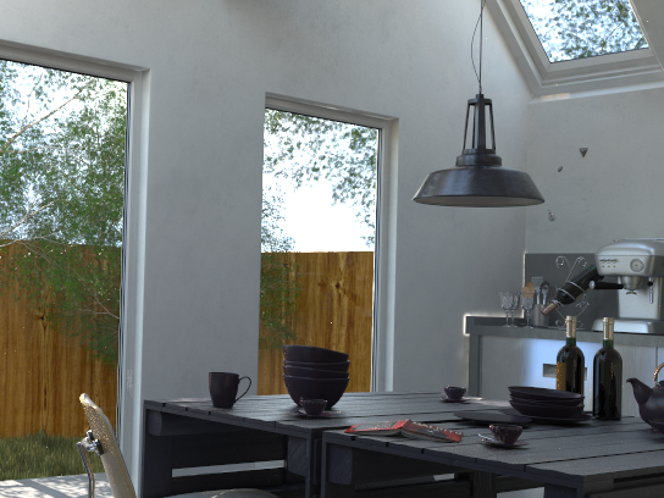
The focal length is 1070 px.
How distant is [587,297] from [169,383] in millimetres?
2748

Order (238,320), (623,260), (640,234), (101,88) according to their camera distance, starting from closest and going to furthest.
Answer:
1. (101,88)
2. (238,320)
3. (623,260)
4. (640,234)

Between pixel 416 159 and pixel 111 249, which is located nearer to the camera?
pixel 111 249

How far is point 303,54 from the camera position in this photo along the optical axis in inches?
208

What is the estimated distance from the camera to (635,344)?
5598 millimetres

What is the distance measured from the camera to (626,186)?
6.30m

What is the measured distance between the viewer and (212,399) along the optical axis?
3503 millimetres

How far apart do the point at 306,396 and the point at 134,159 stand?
4.91 feet

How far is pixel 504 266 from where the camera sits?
6523 millimetres

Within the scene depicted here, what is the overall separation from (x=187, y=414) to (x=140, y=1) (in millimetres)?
1974

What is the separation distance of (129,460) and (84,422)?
0.92ft

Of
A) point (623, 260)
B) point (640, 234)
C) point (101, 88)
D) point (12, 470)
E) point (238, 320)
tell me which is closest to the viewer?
point (12, 470)

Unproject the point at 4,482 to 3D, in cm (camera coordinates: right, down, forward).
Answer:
(-130, 94, 410)

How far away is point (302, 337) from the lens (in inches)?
211

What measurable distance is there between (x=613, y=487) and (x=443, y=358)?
11.2 ft

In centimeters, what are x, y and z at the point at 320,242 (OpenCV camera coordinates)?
(-7, -3, 548)

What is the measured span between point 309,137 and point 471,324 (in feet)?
4.94

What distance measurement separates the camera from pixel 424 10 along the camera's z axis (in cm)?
599

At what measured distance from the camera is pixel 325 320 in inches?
217

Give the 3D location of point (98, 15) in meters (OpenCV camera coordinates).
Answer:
(-0.95, -0.98, 4.37)

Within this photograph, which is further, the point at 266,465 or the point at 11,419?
the point at 266,465

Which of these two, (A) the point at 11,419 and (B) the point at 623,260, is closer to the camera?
(A) the point at 11,419

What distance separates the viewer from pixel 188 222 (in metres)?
4.73
